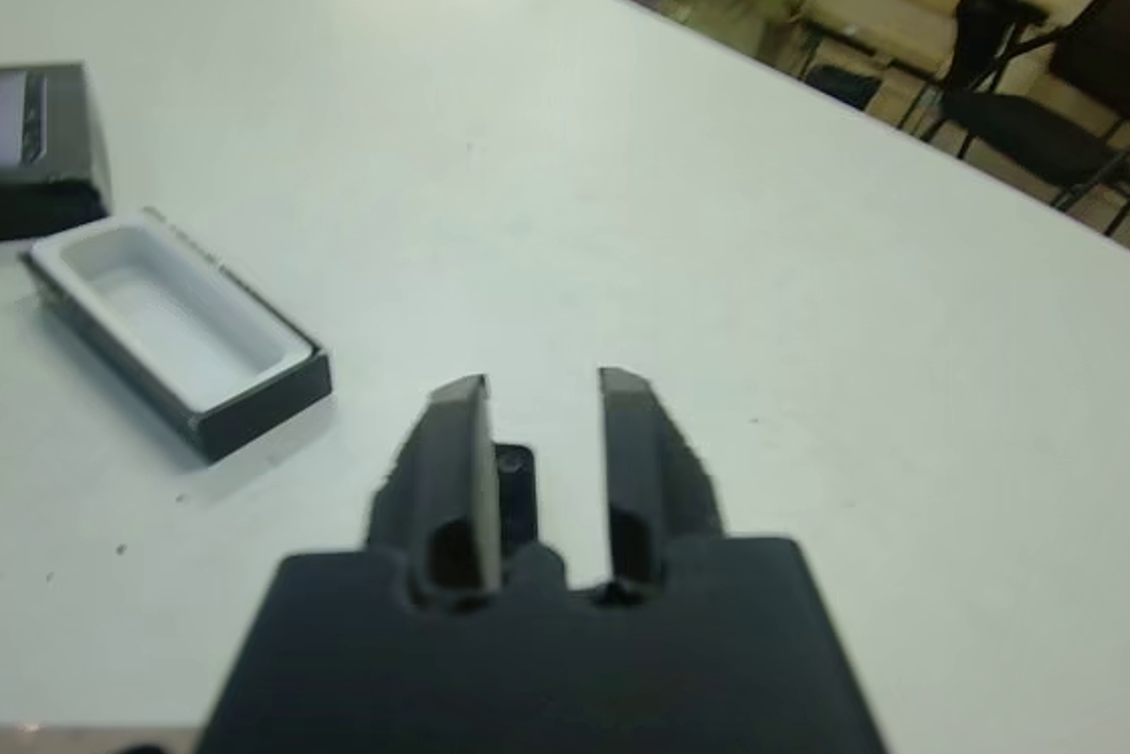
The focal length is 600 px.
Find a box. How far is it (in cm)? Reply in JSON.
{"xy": [124, 265], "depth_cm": 23.2}
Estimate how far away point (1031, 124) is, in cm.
171.9
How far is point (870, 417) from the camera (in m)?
0.271
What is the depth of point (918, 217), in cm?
42.1
